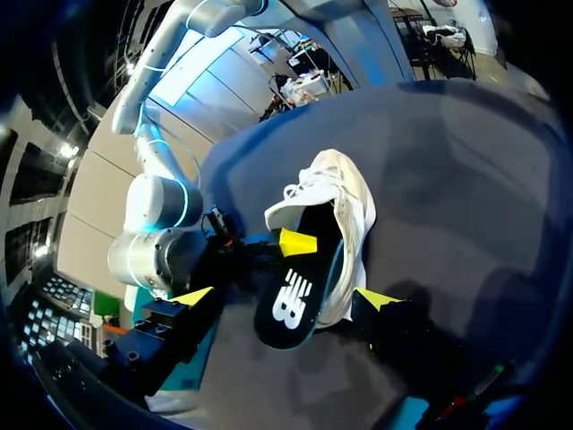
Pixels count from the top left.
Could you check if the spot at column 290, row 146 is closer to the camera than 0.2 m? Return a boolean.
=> False
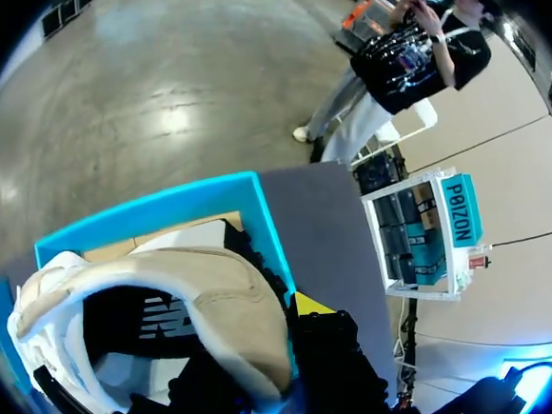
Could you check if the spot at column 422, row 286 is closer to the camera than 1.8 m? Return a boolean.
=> True
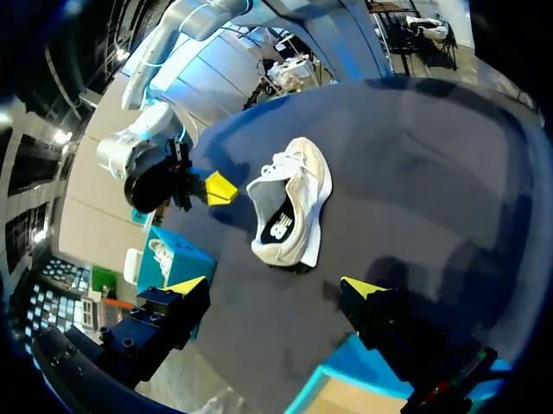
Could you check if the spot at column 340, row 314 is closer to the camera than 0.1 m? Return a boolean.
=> False
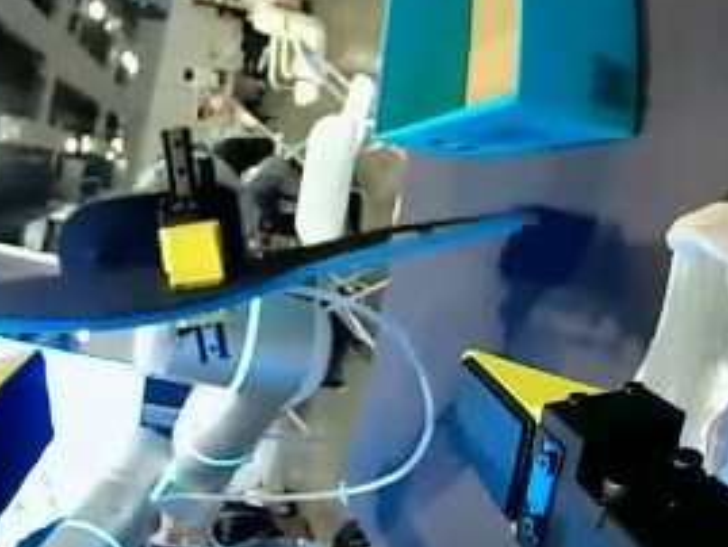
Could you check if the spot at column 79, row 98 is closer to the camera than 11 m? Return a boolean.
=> True
